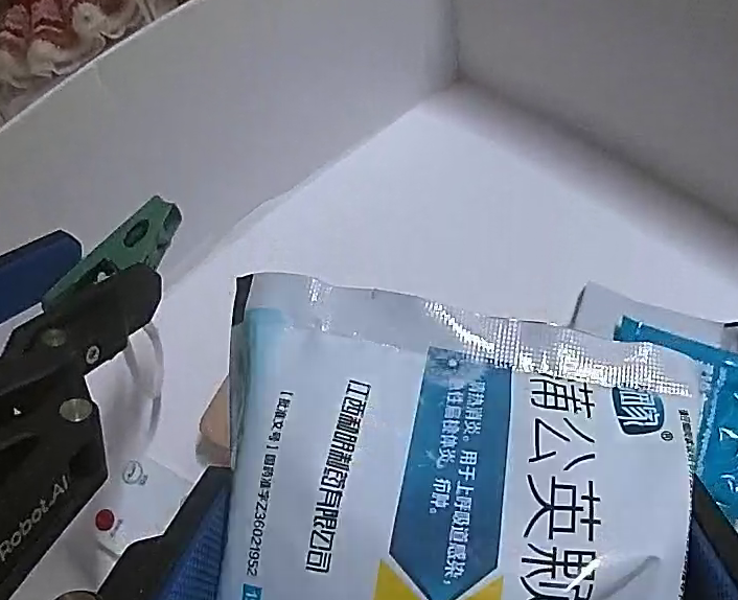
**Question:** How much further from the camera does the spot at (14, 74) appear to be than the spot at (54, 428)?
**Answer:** Seen from the camera, the spot at (14, 74) lies further off than the spot at (54, 428) by about 0.303 meters.

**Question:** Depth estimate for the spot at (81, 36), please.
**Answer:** The spot at (81, 36) has a depth from the camera of 0.415 meters.

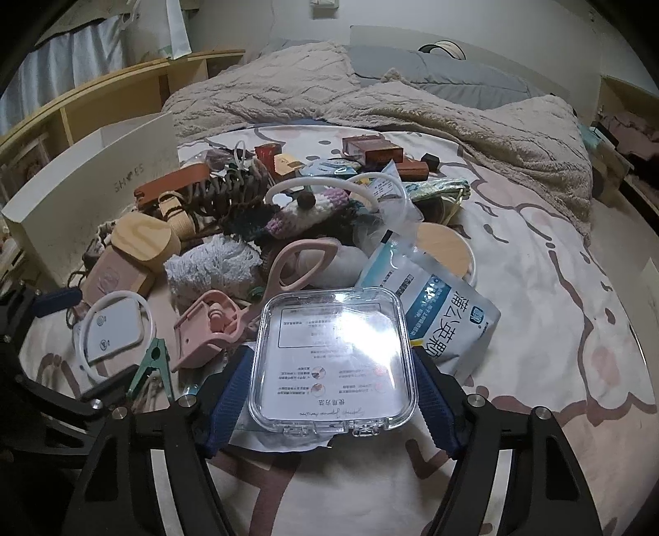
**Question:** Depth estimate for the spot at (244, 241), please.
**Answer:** The spot at (244, 241) has a depth from the camera of 0.165 meters.

